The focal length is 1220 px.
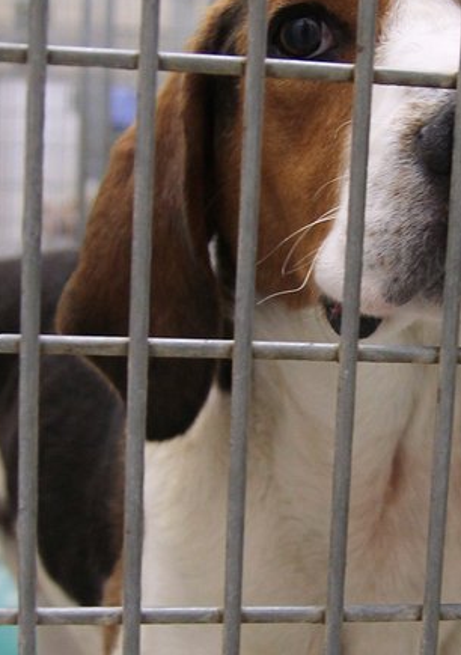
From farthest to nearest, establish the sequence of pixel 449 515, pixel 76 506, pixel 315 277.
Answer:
pixel 76 506, pixel 449 515, pixel 315 277

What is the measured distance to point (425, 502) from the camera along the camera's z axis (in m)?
1.13

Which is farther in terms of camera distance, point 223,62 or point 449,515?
point 449,515

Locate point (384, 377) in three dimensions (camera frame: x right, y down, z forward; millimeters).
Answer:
(143, 46, 1121)

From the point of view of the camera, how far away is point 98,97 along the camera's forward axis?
322 cm

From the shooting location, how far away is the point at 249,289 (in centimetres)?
68

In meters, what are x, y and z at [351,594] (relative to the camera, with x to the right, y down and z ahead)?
(0.11, 0.25, 1.13)

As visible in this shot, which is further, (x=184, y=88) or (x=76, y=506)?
(x=76, y=506)

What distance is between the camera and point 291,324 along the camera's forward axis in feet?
3.68

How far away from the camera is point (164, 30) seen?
3.06 metres

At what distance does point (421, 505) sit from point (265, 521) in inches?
5.9

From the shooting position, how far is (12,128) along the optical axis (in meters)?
3.38

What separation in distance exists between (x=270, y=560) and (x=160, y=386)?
188 millimetres

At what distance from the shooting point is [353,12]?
3.51 feet

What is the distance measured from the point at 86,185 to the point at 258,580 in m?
2.17

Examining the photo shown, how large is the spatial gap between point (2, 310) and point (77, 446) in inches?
9.2

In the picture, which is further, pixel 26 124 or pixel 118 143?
pixel 118 143

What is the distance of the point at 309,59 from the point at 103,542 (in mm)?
653

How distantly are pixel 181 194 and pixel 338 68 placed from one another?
17.8 inches

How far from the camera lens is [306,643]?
1101mm

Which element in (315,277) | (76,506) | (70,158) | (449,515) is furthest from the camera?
(70,158)

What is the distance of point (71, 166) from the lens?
337cm

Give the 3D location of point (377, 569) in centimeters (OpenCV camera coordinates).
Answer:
(14, 23, 112)
